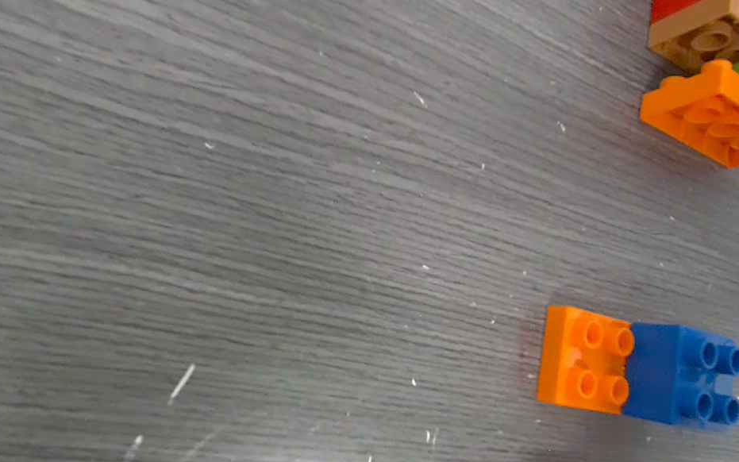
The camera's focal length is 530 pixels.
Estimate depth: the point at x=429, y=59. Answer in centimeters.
17.7cm
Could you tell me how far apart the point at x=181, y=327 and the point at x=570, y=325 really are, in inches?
5.0in
